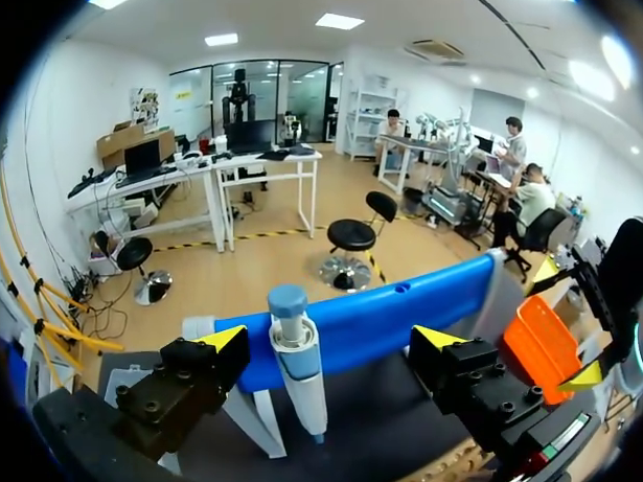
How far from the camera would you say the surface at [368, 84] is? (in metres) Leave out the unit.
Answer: 3.572
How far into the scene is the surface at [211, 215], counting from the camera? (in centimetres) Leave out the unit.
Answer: 153.7
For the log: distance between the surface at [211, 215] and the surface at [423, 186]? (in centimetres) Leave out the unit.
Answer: 334.3
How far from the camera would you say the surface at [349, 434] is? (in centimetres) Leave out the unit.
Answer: 24.5
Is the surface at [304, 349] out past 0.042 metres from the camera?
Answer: Yes
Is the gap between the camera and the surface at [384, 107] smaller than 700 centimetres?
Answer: Yes
